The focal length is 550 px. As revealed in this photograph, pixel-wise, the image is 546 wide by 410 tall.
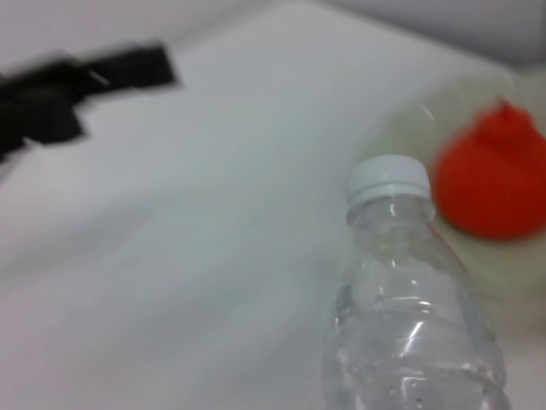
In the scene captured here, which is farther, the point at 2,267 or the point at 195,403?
the point at 2,267

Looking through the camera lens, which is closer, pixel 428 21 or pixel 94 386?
pixel 94 386

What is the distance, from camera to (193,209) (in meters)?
0.505

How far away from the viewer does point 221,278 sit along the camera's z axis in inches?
16.87

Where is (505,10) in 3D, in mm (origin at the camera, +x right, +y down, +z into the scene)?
(229, -191, 543)

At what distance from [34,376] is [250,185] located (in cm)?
23.6

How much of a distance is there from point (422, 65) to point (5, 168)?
0.488m

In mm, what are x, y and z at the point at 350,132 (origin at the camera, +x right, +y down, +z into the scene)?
(77, -72, 544)

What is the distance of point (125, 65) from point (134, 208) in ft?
0.650

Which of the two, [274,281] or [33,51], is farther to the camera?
[33,51]

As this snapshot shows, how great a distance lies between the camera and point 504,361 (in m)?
0.321

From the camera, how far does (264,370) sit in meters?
0.354

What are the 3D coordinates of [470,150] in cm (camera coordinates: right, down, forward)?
(13.9, -3.8, 38.6)

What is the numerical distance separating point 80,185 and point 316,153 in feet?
0.818

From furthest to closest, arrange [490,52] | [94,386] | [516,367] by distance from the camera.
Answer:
1. [490,52]
2. [94,386]
3. [516,367]

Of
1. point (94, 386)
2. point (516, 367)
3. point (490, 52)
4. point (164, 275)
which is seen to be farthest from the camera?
point (490, 52)

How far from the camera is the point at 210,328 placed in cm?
39.2

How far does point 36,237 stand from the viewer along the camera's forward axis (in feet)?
1.722

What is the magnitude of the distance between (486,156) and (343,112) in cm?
22.6

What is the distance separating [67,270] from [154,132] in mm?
212

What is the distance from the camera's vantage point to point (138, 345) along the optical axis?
394 mm

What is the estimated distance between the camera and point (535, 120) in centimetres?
43.1

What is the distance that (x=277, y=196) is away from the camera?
49.2 centimetres
